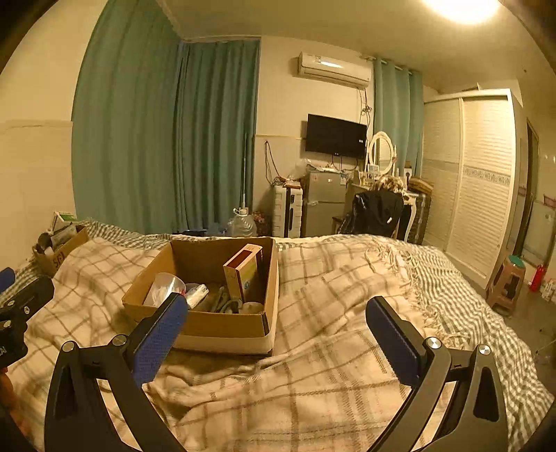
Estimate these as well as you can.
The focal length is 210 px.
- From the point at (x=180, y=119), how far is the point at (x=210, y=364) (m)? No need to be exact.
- 2.5 m
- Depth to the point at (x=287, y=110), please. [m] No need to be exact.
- 2.1 m
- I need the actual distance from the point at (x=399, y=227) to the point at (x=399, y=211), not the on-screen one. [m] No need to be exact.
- 1.1 m
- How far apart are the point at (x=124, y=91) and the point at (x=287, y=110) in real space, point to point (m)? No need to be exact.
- 1.7 m
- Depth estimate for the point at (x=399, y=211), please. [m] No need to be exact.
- 1.3 m
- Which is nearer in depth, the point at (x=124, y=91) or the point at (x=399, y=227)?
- The point at (x=124, y=91)
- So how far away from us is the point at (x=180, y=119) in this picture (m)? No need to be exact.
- 2.0 m
